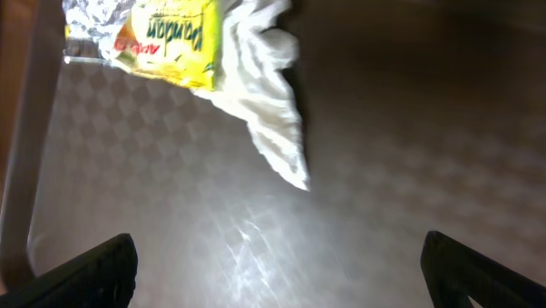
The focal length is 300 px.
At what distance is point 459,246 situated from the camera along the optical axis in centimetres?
8.0

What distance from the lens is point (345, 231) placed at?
18.4cm

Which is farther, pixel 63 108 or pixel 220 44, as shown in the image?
pixel 63 108

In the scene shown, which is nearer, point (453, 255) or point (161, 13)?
point (453, 255)

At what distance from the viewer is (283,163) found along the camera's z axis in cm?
17.2

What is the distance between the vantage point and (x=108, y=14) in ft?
0.587

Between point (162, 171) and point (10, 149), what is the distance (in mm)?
124

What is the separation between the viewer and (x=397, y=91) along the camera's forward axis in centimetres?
16.9

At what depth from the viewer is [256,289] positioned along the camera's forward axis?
199 millimetres

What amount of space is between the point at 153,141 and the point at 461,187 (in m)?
0.195

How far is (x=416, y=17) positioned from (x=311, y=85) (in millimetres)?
69

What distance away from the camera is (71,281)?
66mm

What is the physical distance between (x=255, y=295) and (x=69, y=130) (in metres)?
0.177

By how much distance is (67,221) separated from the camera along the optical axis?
22.0 cm

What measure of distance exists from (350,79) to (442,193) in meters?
0.086

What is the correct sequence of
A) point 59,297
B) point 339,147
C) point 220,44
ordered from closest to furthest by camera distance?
point 59,297, point 220,44, point 339,147

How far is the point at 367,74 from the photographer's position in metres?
0.171

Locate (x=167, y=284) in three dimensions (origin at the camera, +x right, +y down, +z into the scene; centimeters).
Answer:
(-7.6, 9.4, 21.1)

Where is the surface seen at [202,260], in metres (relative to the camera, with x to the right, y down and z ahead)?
(-0.048, 0.073, 0.203)

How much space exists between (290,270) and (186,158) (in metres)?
0.101

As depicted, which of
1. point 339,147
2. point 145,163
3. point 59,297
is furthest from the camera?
point 145,163

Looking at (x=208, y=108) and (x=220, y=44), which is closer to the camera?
(x=220, y=44)

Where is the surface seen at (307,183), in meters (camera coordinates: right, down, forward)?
(0.021, 0.019, 0.183)
